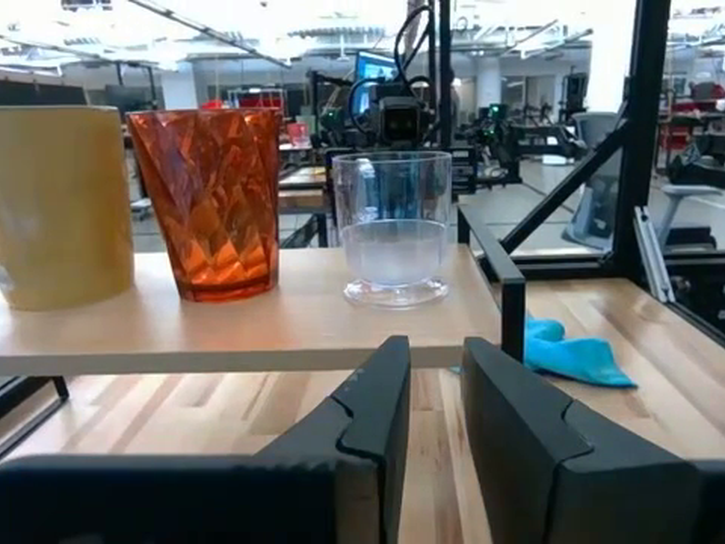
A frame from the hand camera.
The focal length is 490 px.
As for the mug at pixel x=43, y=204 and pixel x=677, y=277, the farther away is pixel x=677, y=277.
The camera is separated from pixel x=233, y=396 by 19.0 inches.
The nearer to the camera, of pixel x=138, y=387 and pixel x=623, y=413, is pixel x=623, y=413.
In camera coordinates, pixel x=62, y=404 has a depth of 19.1 inches.
